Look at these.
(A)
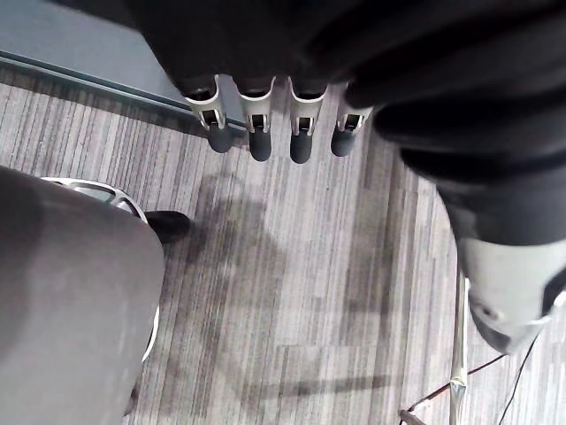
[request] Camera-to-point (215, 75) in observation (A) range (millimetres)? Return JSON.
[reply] {"value_mm": 89}
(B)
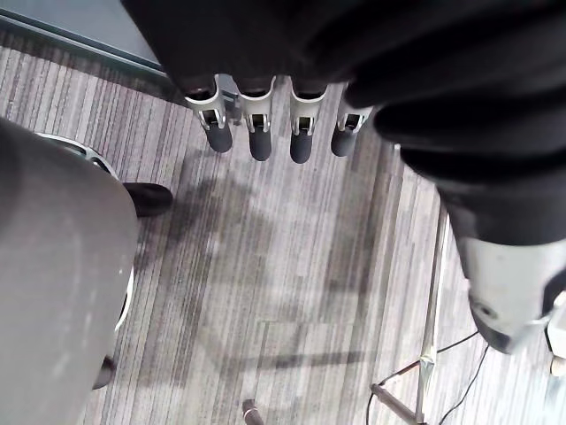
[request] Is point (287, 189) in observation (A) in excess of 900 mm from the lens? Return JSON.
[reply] {"value": false}
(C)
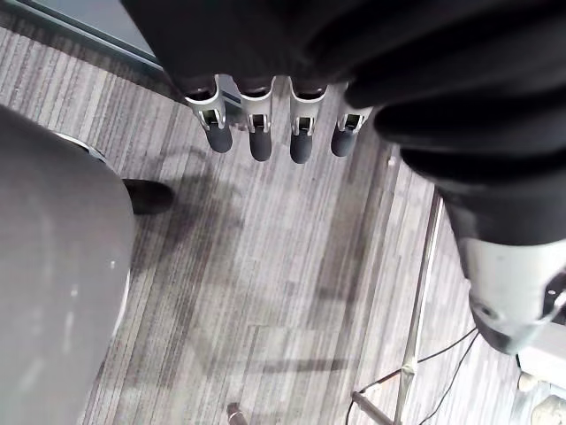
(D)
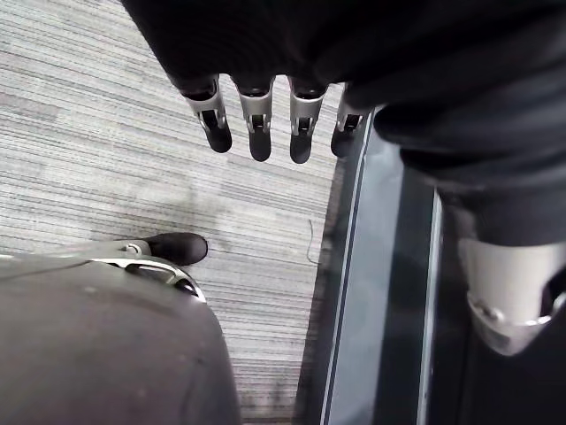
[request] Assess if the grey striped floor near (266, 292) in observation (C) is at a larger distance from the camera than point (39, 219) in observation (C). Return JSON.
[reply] {"value": true}
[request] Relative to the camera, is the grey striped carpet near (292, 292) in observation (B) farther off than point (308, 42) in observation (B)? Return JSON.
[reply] {"value": true}
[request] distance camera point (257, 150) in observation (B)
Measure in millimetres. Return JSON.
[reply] {"value_mm": 173}
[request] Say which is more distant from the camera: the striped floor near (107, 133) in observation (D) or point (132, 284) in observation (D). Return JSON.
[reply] {"value": "striped floor near (107, 133) in observation (D)"}
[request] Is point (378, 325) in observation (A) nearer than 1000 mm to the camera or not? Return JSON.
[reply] {"value": true}
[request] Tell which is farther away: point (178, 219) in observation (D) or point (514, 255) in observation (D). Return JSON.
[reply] {"value": "point (178, 219) in observation (D)"}
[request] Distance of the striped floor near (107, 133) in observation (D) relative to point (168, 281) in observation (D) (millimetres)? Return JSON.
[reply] {"value_mm": 442}
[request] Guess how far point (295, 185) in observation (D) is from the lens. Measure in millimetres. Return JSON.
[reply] {"value_mm": 613}
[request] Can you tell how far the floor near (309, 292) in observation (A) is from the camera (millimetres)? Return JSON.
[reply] {"value_mm": 654}
